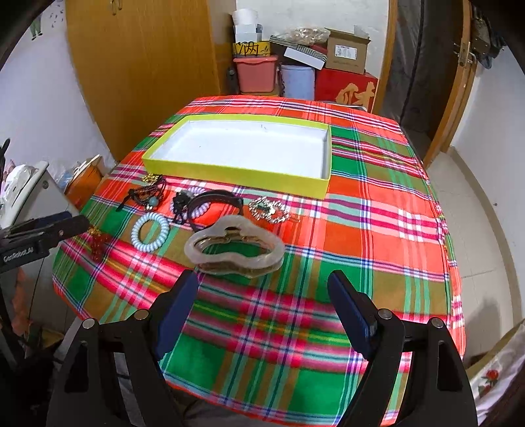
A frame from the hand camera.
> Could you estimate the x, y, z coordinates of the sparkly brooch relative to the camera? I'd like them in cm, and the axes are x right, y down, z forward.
(0.8, -1.6, 23.7)
